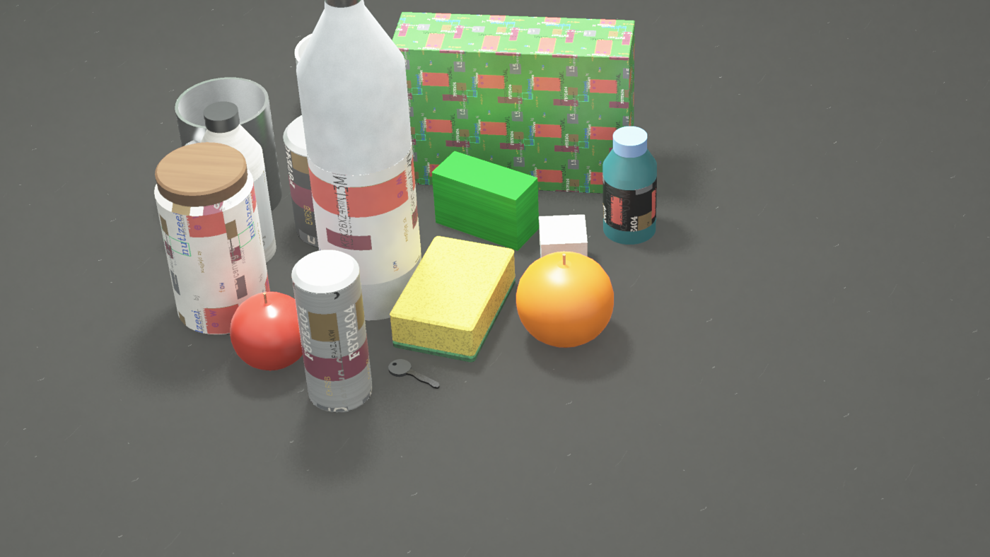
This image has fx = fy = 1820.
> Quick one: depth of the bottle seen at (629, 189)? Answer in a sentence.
The z-distance from the camera to the bottle seen at (629, 189) is 5.3 feet.
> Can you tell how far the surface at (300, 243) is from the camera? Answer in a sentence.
In this image, the depth of the surface at (300, 243) is roughly 5.5 feet.
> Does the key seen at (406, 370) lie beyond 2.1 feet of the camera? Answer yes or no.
yes
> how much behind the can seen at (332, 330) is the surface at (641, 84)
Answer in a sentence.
The surface at (641, 84) is farther from the camera than the can seen at (332, 330) by 1.4 feet.
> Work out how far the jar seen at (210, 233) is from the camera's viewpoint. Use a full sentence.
The distance from the camera to the jar seen at (210, 233) comes out to 4.9 feet.
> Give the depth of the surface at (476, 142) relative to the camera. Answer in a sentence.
The surface at (476, 142) appears at a camera distance of 5.6 feet.
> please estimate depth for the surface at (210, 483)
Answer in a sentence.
The distance from the camera to the surface at (210, 483) is 4.7 feet.
